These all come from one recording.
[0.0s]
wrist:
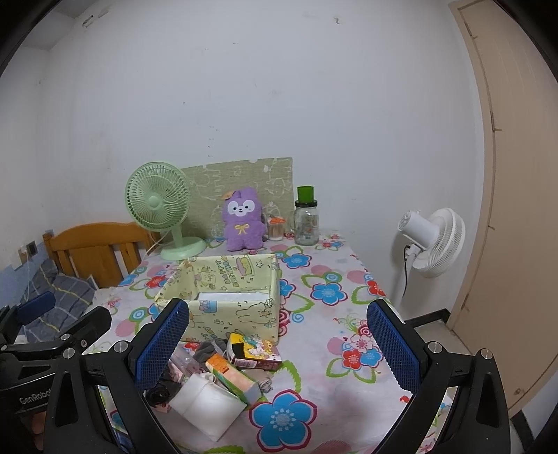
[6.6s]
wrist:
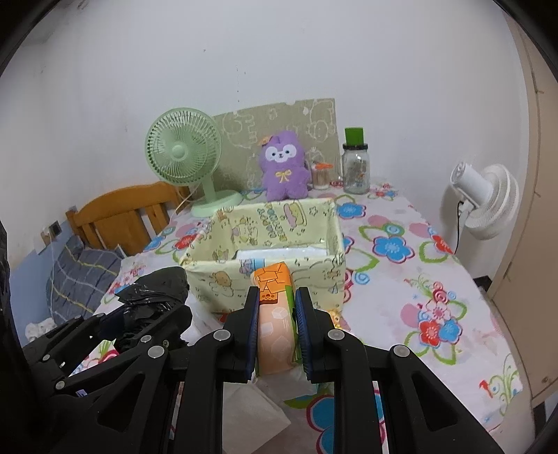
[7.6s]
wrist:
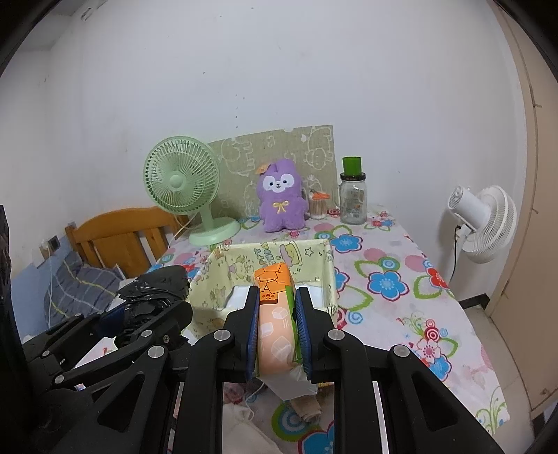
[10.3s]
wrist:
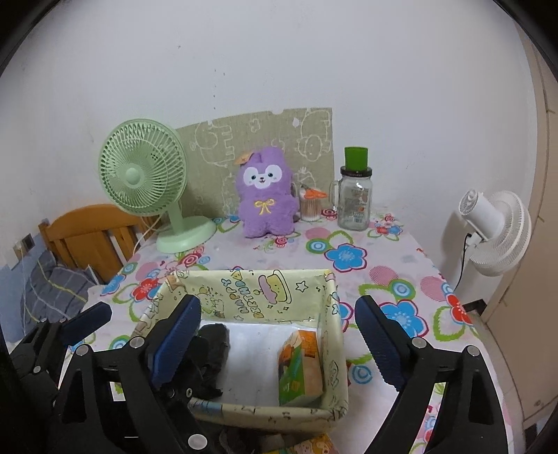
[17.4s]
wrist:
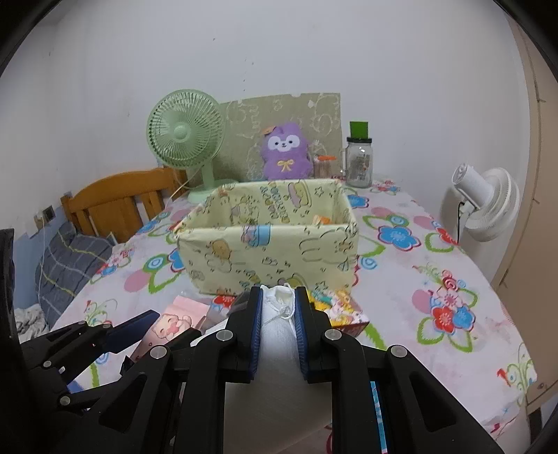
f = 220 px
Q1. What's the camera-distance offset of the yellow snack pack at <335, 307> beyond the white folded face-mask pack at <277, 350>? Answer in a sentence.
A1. The yellow snack pack at <335, 307> is more remote from the camera than the white folded face-mask pack at <277, 350> by 0.098 metres.

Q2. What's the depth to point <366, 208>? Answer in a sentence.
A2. In this image, the depth of point <366, 208> is roughly 0.439 metres.

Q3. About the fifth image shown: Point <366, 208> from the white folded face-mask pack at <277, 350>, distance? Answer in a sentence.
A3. In the real scene, point <366, 208> and the white folded face-mask pack at <277, 350> are separated by 0.418 metres, point to point.

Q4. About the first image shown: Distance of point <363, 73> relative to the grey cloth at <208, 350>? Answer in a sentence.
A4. The distance separating the grey cloth at <208, 350> and point <363, 73> is roughly 0.975 metres.

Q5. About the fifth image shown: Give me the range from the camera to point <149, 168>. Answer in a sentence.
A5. The picture puts point <149, 168> at a depth of 0.713 metres.

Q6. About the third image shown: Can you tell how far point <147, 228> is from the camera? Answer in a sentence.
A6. Relative to the camera, point <147, 228> sits at a depth of 0.777 metres.

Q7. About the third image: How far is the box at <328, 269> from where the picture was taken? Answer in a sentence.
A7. Along the camera's viewing axis, the box at <328, 269> is 0.269 metres out.

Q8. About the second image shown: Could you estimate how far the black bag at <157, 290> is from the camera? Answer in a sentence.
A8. The black bag at <157, 290> appears at a camera distance of 0.145 metres.

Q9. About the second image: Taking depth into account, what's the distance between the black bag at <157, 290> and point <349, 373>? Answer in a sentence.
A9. The segment joining the black bag at <157, 290> and point <349, 373> has a length of 0.147 metres.

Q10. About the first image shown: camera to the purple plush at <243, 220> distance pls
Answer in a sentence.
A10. The distance from the camera to the purple plush at <243, 220> comes out to 0.678 metres.

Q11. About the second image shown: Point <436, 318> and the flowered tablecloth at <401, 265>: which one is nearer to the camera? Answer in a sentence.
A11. In the depth comparison of point <436, 318> and the flowered tablecloth at <401, 265>, the closer one is point <436, 318>.

